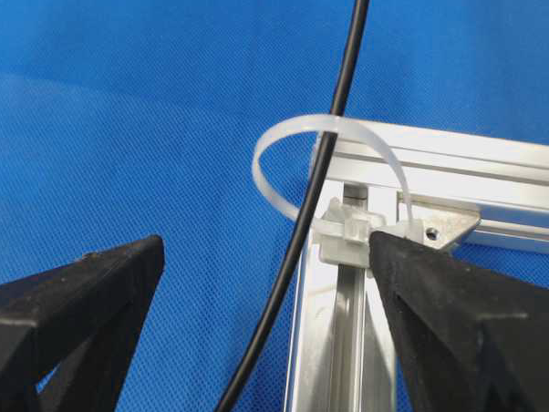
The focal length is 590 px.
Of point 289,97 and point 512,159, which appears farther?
point 289,97

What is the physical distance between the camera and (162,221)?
0.208 meters

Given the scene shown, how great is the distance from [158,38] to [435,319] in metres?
0.180

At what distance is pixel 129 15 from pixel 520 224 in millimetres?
175

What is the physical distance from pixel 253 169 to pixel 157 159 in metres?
0.085

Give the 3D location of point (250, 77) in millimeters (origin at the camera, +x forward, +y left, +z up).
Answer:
(239, 10, 52)

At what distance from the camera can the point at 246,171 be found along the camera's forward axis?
22.0 cm

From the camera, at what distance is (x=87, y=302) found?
0.360 feet

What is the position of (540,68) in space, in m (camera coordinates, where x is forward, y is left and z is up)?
(0.247, -0.110, 0.057)

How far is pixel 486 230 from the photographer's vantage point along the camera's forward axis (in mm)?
197

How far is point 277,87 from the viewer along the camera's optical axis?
0.237 meters

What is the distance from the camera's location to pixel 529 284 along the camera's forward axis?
107 millimetres

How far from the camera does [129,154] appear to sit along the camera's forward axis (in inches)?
8.69

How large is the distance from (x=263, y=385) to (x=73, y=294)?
9.4 cm

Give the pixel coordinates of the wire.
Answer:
(317, 183)

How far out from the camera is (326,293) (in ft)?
0.562

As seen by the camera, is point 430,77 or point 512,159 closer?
point 512,159
